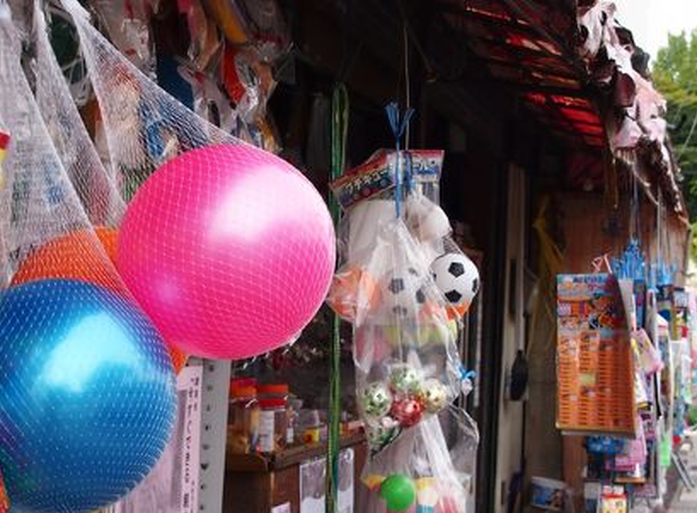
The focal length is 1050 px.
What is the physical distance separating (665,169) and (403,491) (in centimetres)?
637

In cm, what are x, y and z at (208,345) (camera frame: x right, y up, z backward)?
(-26, -16, -193)

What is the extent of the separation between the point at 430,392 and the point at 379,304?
36 cm

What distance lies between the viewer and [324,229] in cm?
202

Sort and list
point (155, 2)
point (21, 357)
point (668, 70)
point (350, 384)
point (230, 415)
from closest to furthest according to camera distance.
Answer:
point (21, 357) → point (155, 2) → point (230, 415) → point (350, 384) → point (668, 70)

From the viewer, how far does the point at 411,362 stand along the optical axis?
370cm

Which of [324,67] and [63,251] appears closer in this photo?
[63,251]

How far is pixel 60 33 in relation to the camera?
8.13 feet

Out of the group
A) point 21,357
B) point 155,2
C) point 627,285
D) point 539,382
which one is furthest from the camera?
point 539,382

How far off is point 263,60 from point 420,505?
66.5 inches

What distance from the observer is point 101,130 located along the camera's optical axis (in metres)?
2.33

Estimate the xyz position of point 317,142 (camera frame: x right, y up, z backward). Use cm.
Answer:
(-15, 56, -516)

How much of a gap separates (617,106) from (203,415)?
8.53ft

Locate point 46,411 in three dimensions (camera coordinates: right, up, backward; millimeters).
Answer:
(-431, -222, -1512)

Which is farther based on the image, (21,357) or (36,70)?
(36,70)

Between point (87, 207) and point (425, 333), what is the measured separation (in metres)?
1.91

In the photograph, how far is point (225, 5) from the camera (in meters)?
3.43

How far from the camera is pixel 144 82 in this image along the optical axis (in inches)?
80.0

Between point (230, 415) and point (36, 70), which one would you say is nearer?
point (36, 70)

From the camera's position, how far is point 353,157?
6028 millimetres

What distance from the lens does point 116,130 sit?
7.14 ft

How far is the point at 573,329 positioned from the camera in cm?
725

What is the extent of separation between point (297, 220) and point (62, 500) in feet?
2.07
